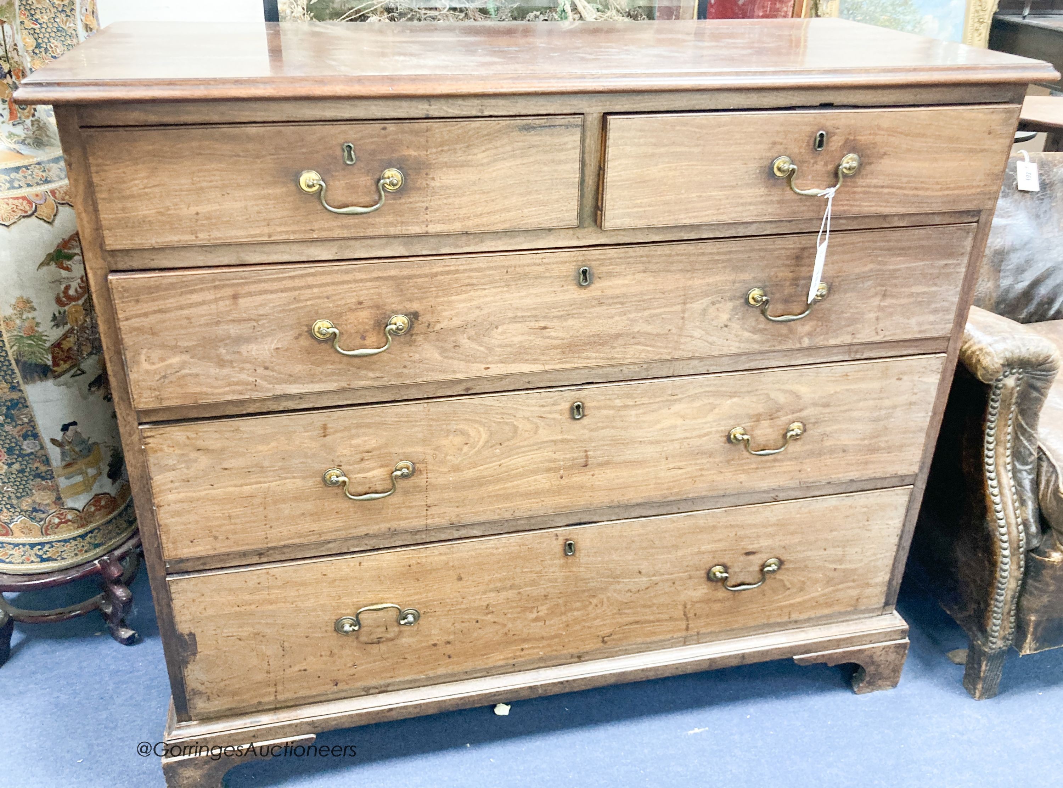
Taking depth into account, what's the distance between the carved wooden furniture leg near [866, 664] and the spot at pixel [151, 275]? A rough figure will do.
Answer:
1.1 m
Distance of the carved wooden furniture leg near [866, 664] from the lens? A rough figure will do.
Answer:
1.8 m
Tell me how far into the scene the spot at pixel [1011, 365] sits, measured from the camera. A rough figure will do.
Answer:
1.7 m
